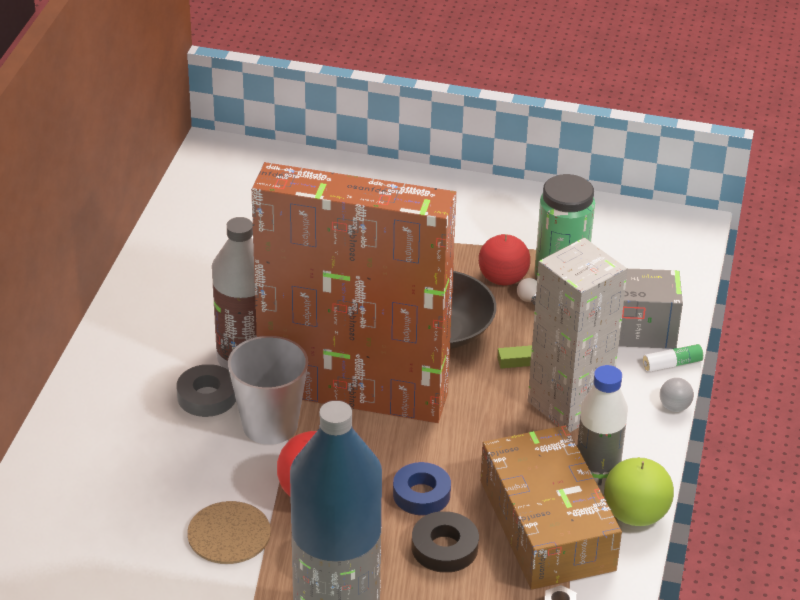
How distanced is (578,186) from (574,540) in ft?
1.707

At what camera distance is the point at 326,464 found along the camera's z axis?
1866 mm

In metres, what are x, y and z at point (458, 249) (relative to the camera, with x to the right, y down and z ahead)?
(0.075, -0.064, 2.545)

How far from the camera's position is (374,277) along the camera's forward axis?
7.151 ft

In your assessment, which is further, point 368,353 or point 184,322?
point 184,322

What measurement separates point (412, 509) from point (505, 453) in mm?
119

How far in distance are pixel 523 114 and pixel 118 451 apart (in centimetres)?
71.9

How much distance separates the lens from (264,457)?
2.252 m

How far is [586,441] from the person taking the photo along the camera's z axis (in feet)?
7.127

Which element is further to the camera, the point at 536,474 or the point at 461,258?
the point at 461,258

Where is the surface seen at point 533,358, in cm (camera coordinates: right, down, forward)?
(15.2, 6.7, 228.0)

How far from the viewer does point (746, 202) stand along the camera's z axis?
13.444 feet

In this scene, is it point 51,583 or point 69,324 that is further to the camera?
point 69,324

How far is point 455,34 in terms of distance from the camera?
456.8 cm

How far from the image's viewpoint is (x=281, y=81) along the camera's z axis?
265.9cm

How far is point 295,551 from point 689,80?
8.860ft

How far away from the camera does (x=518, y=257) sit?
2455 mm
